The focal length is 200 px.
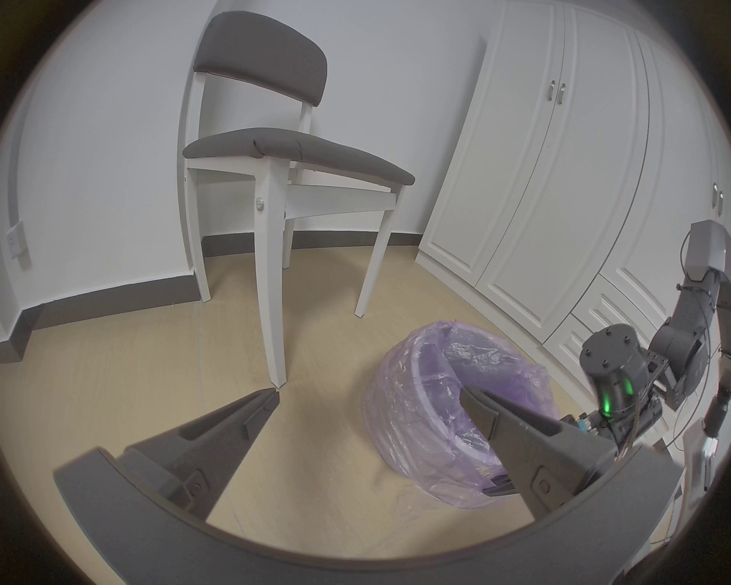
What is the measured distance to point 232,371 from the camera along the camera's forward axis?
37.3 centimetres

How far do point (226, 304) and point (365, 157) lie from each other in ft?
1.805

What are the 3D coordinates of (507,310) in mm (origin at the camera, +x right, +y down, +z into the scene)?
(624, 76, 742)

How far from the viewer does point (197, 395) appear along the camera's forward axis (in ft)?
0.987

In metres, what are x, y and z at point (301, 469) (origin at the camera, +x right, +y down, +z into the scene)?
(-0.110, 0.309, 0.266)

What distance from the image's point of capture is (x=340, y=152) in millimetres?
181

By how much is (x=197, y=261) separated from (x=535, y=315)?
46.51 inches

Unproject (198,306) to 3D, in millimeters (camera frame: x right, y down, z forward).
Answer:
(-492, 37, 477)

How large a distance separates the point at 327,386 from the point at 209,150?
18.78 inches

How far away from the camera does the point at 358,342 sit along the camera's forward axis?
549 mm

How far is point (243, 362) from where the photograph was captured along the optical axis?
400mm

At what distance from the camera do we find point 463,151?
0.758m

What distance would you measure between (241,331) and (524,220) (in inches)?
41.47

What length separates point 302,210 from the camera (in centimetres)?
21.9

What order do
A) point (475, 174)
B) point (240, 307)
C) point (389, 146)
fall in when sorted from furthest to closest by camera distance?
point (389, 146) > point (475, 174) > point (240, 307)

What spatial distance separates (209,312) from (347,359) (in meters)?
0.420

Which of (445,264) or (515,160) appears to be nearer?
(515,160)

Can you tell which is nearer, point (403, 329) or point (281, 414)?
point (281, 414)

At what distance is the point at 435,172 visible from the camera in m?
1.081

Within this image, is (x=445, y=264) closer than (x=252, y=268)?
No

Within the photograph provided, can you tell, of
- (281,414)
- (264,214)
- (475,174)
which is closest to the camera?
(264,214)

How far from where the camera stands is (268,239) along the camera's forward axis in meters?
0.200

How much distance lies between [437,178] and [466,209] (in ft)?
1.474
